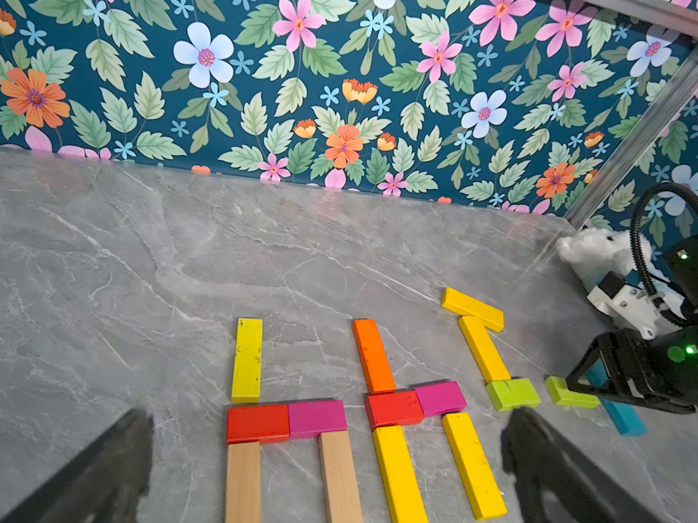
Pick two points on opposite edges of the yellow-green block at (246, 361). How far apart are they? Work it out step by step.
Actual size ≈ 8.9 cm
Edge pixels: (245, 402), (249, 318)
Apparent size = √((249 - 245)² + (402 - 318)²) = 84 px
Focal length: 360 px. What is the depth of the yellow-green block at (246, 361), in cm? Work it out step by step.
Depth = focal length · actual size / apparent size = 360 · 8.9 / 84 = 38.1 cm
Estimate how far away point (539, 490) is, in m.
0.08
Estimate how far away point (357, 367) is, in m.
0.45
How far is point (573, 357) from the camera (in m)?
0.54
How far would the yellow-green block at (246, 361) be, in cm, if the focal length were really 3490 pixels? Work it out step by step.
Depth = focal length · actual size / apparent size = 3490 · 8.9 / 84 = 369.8 cm
